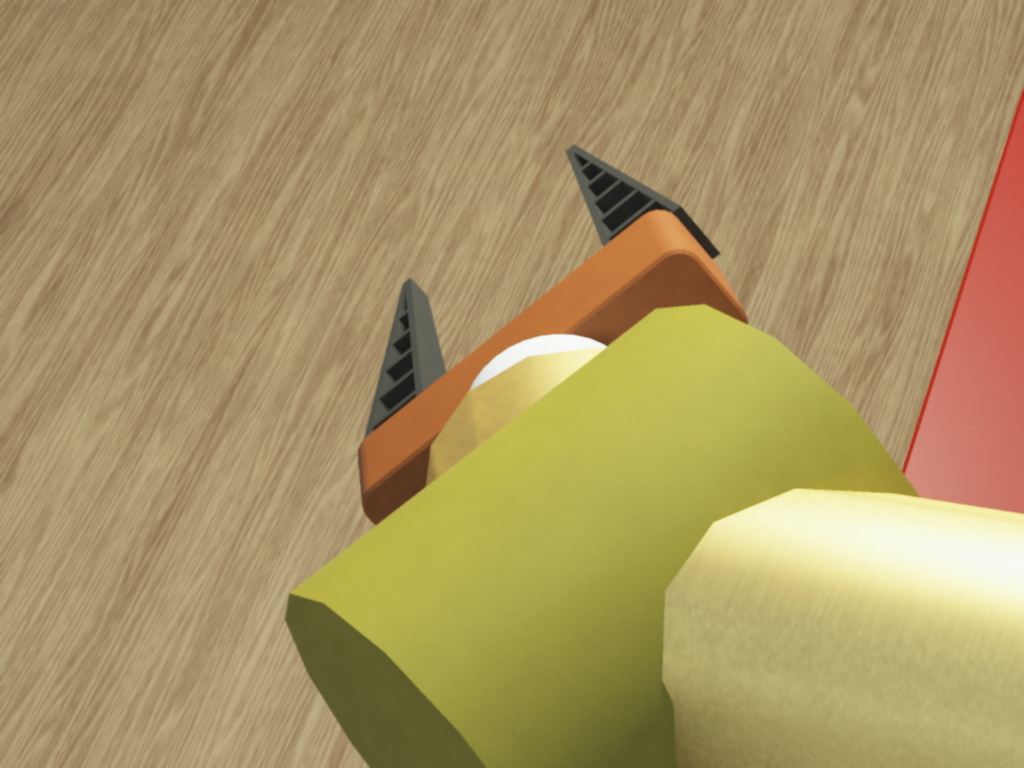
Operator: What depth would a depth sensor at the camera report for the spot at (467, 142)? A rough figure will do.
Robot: 227 centimetres from the camera.
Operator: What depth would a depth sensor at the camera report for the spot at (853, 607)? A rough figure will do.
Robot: 38 centimetres from the camera.
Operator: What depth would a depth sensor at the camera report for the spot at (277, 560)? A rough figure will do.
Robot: 199 centimetres from the camera.
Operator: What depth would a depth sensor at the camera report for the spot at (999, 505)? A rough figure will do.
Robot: 104 centimetres from the camera.
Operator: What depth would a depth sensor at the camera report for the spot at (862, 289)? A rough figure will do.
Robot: 216 centimetres from the camera.
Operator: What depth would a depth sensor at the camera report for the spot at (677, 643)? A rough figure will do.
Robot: 40 centimetres from the camera.
